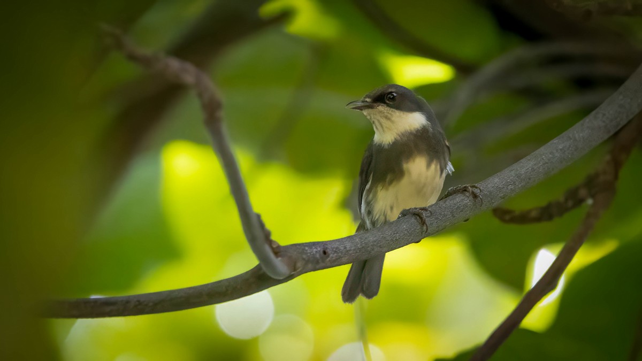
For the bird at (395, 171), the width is 0.042 m.
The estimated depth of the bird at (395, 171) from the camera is 0.469 m.
